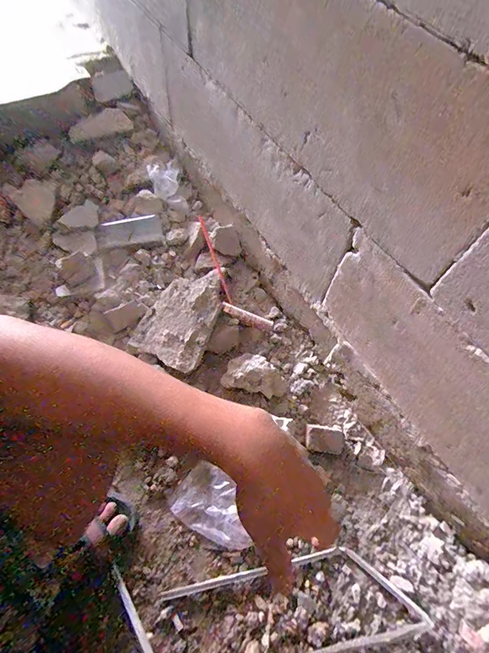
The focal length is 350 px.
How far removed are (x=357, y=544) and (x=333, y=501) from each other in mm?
73

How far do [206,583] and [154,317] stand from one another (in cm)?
48.2

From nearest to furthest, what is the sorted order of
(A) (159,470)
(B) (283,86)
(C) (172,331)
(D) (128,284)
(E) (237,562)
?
1. (B) (283,86)
2. (E) (237,562)
3. (A) (159,470)
4. (C) (172,331)
5. (D) (128,284)

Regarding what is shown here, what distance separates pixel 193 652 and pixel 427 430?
48.7cm

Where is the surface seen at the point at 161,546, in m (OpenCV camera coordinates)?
(-0.141, 0.373, 0.589)

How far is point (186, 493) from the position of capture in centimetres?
62.3

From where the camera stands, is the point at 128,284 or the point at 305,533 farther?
the point at 128,284

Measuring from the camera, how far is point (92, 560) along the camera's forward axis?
0.543 metres

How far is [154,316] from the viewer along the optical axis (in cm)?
72.5

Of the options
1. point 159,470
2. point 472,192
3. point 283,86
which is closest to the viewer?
point 472,192

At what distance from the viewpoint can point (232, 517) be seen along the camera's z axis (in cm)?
60.3

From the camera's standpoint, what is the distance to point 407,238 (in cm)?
39.9

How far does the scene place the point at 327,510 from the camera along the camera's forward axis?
0.613m

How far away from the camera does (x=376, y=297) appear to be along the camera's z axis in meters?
0.490

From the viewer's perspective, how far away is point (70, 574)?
51.4 cm

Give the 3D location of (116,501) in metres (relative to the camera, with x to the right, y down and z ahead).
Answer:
(-0.220, 0.302, 0.596)

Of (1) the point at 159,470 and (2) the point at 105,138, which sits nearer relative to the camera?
(1) the point at 159,470

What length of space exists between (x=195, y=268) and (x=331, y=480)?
1.769 ft

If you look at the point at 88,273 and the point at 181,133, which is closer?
the point at 88,273

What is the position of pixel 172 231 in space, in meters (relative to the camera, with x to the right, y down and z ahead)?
(-0.176, -0.231, 0.846)

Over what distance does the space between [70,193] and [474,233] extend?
0.859m

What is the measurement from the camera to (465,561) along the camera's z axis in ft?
1.824

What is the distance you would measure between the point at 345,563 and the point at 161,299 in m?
0.595
